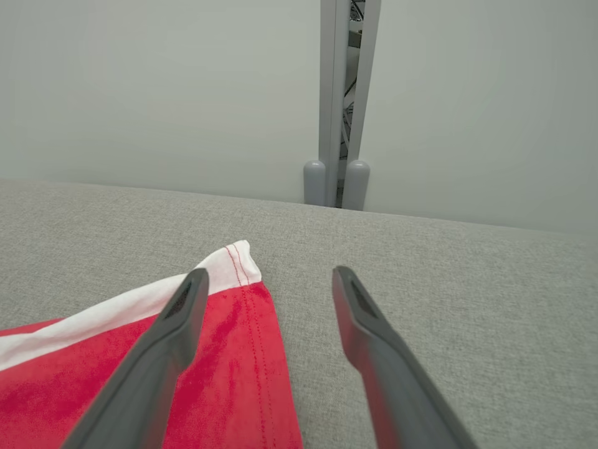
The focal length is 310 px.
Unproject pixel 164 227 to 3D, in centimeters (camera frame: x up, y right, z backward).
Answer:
(-0.3, -12.1, -26.8)

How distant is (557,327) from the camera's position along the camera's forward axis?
216mm

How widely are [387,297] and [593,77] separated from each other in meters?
0.377

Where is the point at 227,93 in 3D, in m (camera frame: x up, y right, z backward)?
(0.204, -0.111, -0.471)

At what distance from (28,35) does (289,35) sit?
0.443 m

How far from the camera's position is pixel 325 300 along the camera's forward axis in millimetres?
220

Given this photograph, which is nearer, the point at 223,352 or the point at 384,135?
the point at 223,352

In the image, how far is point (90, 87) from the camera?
1.657 feet

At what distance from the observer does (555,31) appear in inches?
13.70

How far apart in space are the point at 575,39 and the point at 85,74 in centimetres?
68.1

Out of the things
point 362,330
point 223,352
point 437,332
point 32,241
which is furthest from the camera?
point 32,241

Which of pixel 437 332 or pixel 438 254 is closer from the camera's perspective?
pixel 437 332

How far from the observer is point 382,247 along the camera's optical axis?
0.262m

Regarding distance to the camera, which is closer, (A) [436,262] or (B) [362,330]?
(B) [362,330]

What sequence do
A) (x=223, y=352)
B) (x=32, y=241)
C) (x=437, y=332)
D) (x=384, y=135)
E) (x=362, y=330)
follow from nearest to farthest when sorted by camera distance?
1. (x=362, y=330)
2. (x=223, y=352)
3. (x=437, y=332)
4. (x=32, y=241)
5. (x=384, y=135)

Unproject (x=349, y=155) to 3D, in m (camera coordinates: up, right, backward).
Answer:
(0.113, 0.082, -0.522)

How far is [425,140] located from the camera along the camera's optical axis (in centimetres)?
47.3

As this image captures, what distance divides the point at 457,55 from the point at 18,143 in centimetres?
88.0

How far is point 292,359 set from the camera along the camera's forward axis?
18.6cm

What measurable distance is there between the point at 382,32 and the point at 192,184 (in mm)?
431

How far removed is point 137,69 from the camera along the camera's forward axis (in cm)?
46.8

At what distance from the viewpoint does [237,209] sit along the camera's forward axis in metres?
0.295
